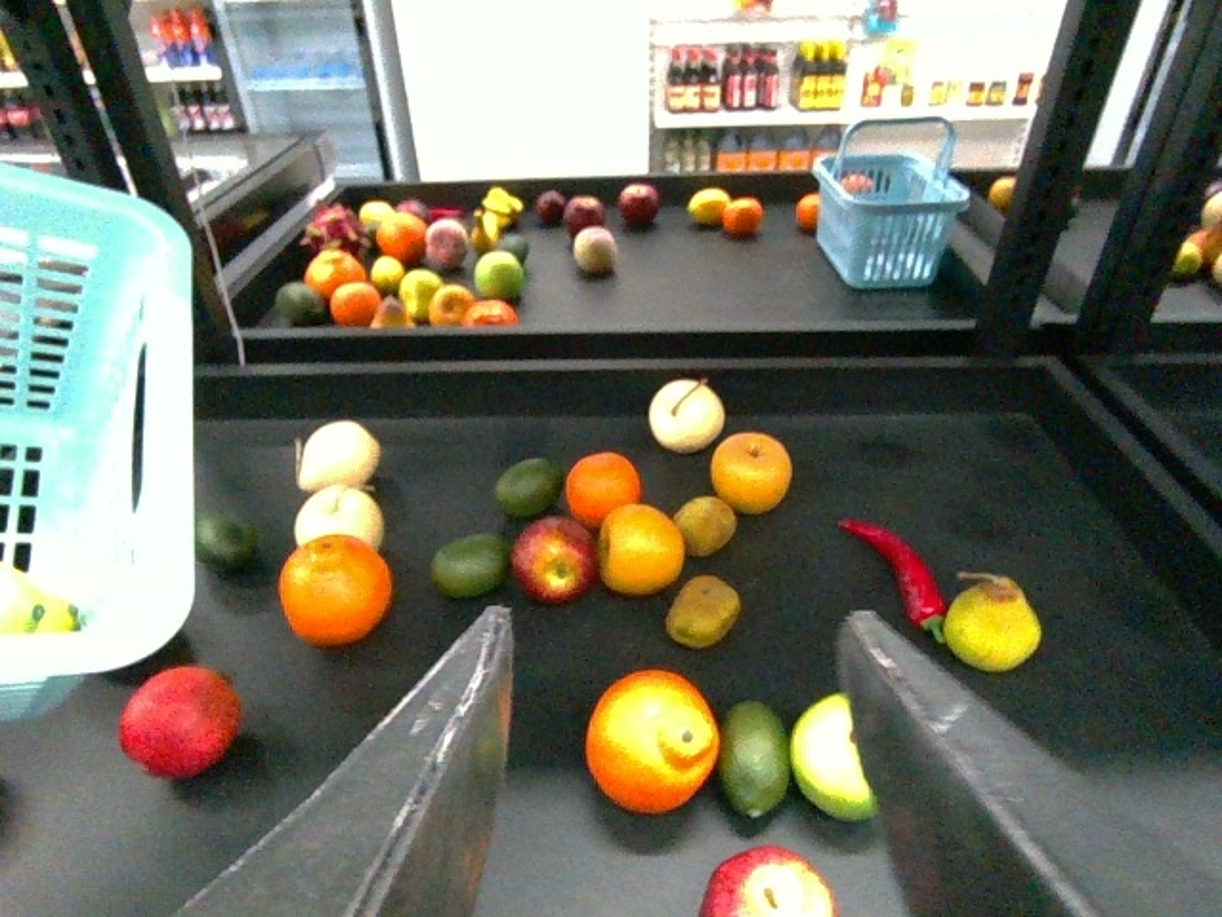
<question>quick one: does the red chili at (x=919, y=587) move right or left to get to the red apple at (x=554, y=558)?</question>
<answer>Left</answer>
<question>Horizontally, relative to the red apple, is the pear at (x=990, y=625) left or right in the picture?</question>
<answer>Right</answer>
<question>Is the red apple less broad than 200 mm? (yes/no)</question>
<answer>Yes</answer>
